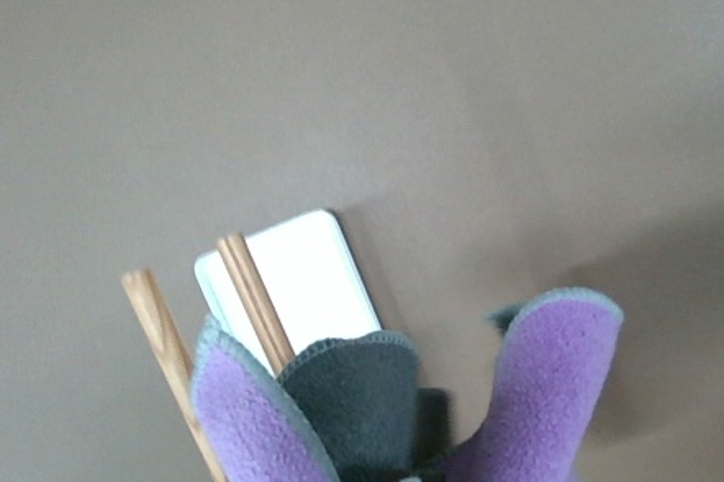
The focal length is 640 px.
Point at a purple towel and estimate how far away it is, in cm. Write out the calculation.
Position in the image: (276, 464)
Edges: (220, 459), (303, 417)
Apparent size = sqrt((303 - 220)^2 + (459 - 417)^2) = 93 px
Actual size: about 2.3 cm
Depth = focal length * actual size / apparent size = 640 * 2.3 / 93 = 15.8 cm
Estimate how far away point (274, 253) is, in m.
0.422
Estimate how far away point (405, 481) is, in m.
0.155
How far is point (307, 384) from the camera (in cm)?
20.3
